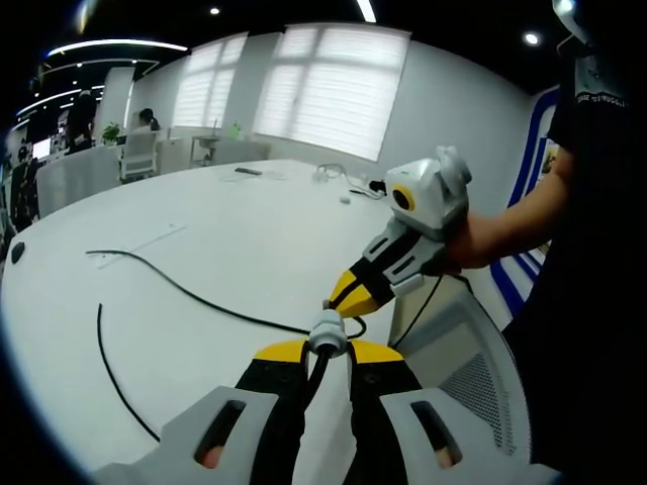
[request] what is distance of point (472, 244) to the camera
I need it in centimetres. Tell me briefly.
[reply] About 19.6 centimeters from the camera.
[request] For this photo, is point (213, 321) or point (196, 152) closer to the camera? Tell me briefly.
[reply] Point (213, 321) is closer.
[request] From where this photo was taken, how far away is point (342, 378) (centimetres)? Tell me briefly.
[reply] Approximately 27.2 centimeters.
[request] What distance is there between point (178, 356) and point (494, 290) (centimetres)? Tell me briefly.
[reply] About 231.4 centimeters apart.
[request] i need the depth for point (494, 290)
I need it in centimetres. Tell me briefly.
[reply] It's 158.0 centimeters away.
